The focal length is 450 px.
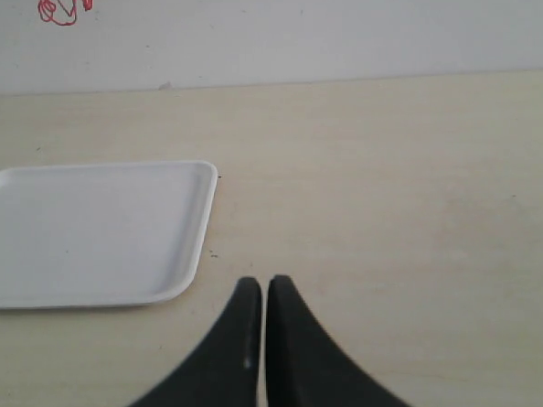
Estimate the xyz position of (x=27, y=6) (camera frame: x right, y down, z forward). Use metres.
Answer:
(-0.342, -0.276, 0.626)

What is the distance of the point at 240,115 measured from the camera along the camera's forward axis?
605 mm

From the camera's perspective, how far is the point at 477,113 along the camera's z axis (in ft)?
1.831

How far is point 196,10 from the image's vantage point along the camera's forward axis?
0.619 metres

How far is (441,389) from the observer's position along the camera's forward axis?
11.15 inches

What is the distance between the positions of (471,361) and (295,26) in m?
0.489

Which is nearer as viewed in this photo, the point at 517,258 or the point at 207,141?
the point at 517,258

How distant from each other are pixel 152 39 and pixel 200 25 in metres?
0.076

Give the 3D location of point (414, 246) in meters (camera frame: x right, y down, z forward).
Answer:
(0.120, 0.036, 0.382)

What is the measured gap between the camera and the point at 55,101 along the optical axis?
0.691m

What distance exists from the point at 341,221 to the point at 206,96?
0.346m

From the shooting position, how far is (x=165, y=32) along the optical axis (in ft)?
2.101

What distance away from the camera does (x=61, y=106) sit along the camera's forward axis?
0.673 metres

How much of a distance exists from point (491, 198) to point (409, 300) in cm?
15.5

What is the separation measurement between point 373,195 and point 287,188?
0.086m

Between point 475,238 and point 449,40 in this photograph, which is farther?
point 449,40

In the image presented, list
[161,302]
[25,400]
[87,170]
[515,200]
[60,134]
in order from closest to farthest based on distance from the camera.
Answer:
[25,400] < [161,302] < [515,200] < [87,170] < [60,134]

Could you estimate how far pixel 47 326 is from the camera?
343mm

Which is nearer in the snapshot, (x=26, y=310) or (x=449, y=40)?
(x=26, y=310)

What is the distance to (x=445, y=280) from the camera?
351mm

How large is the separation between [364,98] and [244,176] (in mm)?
236

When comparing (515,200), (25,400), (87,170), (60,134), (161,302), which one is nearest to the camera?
(25,400)

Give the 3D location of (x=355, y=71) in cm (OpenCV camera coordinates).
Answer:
(12.4, -19.5, 66.4)
